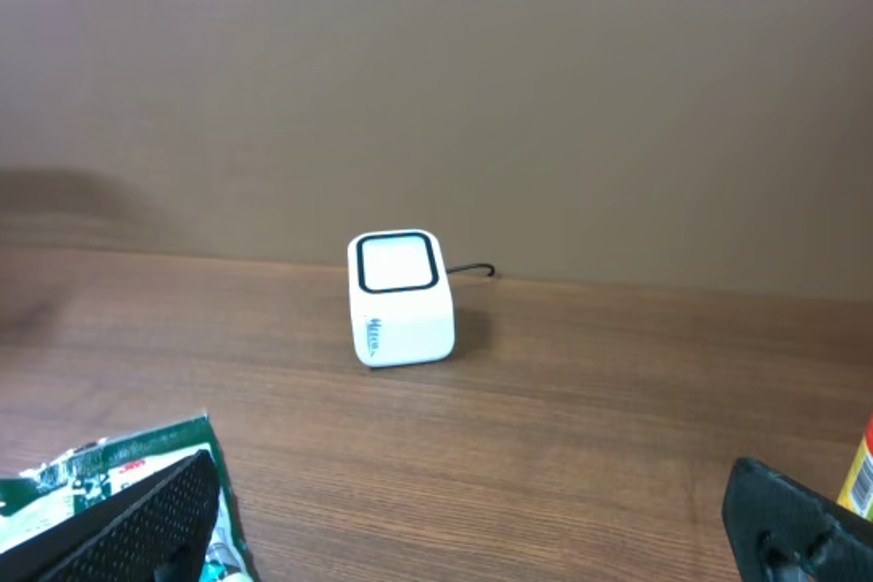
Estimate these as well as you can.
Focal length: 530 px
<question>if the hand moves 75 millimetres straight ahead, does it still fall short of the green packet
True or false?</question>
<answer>True</answer>
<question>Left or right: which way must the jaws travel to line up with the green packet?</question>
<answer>Left</answer>
